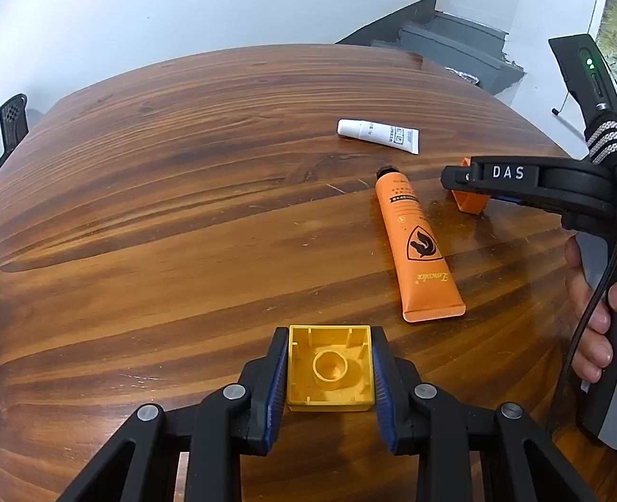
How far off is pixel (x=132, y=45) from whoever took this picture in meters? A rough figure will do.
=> Looking through the camera, pixel (x=132, y=45) is about 1.14 m away.
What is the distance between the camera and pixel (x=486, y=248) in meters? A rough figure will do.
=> Measured from the camera, pixel (x=486, y=248) is 0.18 m away.
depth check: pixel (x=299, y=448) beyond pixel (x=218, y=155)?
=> No
